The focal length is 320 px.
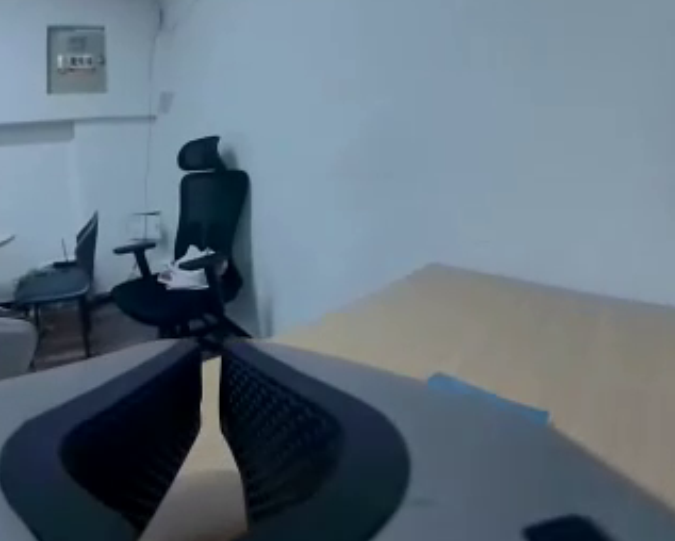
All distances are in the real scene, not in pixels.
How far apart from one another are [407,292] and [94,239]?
143.9cm

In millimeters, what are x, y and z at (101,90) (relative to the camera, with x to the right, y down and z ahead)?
(-1586, -1210, 1569)

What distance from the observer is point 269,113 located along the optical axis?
1186 millimetres

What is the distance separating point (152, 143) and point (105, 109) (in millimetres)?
442

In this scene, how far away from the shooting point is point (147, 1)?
1.562 meters

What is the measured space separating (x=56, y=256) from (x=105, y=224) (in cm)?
43.2

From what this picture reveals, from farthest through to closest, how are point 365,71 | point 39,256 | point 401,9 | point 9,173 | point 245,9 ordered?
1. point 39,256
2. point 9,173
3. point 245,9
4. point 365,71
5. point 401,9

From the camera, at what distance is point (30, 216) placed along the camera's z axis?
149.7 cm

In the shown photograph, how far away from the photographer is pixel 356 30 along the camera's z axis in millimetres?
818

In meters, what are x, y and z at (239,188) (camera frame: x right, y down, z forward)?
(-0.445, -0.374, 1.426)

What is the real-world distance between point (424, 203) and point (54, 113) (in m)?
2.263

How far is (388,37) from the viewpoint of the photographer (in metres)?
0.767

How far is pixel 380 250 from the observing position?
1025 millimetres

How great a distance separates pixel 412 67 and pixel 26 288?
1.978 metres

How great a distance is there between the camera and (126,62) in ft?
5.349

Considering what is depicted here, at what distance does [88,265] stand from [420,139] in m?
1.511

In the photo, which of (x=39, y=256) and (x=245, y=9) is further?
(x=39, y=256)

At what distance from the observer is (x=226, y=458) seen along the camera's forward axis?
306mm

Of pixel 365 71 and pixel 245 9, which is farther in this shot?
pixel 245 9

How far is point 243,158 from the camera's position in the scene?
1.389 meters

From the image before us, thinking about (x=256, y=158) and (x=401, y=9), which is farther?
(x=256, y=158)

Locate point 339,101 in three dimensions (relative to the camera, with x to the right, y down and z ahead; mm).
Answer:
(33, -524, 952)

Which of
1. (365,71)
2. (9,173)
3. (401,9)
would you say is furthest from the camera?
(9,173)
